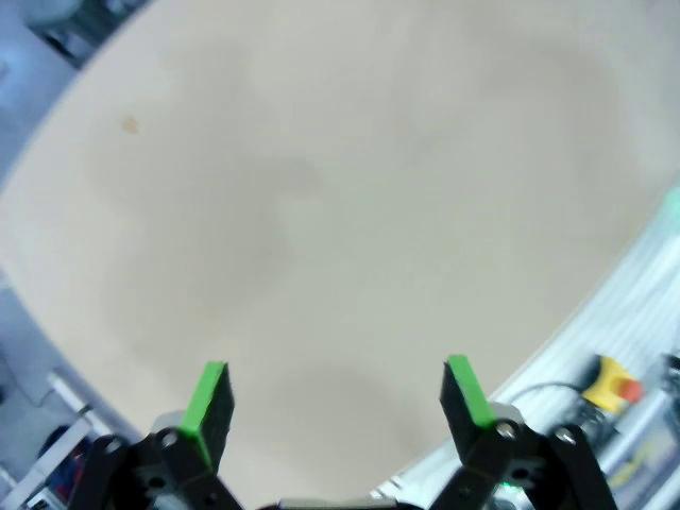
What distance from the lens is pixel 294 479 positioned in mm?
407

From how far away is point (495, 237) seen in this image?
0.38 m

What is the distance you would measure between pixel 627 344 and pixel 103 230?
840mm

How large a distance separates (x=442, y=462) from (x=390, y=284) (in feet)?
1.25

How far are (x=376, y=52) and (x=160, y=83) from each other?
221 millimetres

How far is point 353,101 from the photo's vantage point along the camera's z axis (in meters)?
0.35

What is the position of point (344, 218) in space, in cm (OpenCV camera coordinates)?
(0.6, -4.1, 36.8)

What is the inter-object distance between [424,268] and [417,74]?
19.6 cm

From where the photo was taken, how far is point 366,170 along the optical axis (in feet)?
1.19

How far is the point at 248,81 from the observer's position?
1.125 feet

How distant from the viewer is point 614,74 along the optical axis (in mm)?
359

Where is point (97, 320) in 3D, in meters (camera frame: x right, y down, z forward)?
(-0.268, 0.065, 0.367)

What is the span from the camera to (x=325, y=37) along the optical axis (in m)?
0.34

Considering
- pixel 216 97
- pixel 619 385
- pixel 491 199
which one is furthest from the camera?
pixel 619 385

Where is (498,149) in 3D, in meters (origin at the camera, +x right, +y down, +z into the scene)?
(0.166, -0.117, 0.366)

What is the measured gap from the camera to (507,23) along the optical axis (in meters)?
0.34

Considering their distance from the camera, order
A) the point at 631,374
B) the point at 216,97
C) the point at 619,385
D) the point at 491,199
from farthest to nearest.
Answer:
the point at 631,374
the point at 619,385
the point at 491,199
the point at 216,97

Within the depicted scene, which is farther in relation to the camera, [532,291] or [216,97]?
[532,291]

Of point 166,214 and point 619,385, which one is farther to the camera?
point 619,385

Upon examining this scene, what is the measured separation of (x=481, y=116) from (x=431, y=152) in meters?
0.07

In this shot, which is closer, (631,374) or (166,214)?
(166,214)

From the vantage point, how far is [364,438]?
1.326 ft

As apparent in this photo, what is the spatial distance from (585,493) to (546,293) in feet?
1.23
